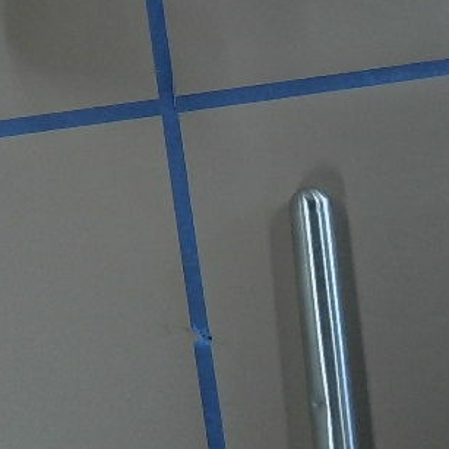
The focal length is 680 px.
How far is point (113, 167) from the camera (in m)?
0.394
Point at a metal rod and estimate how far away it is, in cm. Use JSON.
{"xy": [313, 220], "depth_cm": 38.3}
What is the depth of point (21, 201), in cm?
39.1
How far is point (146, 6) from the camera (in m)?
0.398
